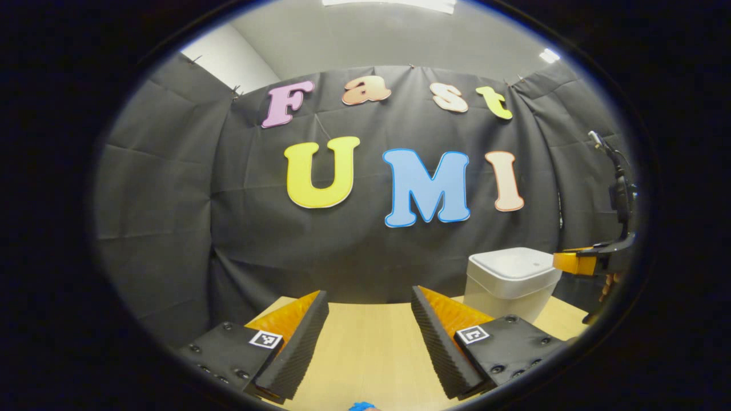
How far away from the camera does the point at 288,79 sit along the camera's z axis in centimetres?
70.5

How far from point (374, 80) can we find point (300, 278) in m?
1.04

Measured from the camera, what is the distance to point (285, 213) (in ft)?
2.19

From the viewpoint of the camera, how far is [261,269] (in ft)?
2.19

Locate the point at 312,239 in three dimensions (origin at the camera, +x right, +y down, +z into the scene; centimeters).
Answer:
(-19.3, 12.9, 65.2)

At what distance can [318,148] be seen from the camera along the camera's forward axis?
66.9 centimetres

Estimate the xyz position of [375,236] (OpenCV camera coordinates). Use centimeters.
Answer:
(4.1, 11.1, 63.6)

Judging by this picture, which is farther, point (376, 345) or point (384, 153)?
point (384, 153)

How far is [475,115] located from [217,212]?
127.7 centimetres

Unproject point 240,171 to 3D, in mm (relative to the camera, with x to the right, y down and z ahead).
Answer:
(-574, -197, 695)

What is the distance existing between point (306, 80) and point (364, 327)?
1.24 metres

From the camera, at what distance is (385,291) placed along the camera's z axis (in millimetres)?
624

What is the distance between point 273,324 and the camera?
0.266 feet

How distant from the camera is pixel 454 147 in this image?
595 millimetres

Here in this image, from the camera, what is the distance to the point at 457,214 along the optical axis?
1.924ft

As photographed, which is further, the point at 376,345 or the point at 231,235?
the point at 231,235

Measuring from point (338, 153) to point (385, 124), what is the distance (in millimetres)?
227

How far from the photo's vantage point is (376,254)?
633 millimetres

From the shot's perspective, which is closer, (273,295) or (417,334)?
(417,334)

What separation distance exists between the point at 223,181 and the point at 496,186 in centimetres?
119.9

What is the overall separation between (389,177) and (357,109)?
0.36 metres
